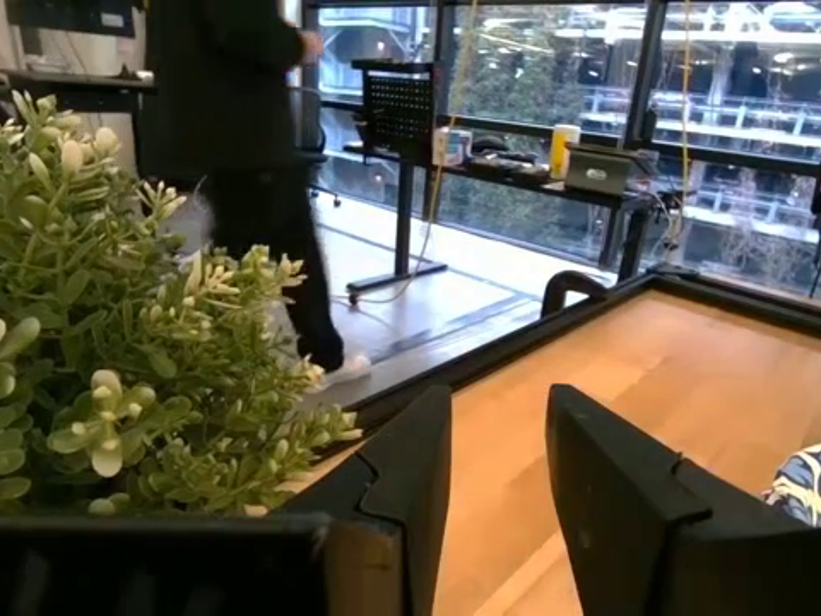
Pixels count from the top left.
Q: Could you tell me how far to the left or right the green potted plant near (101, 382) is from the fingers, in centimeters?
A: Left by 8.7 cm
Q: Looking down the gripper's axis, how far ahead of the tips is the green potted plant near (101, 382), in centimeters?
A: Around 1.1 cm
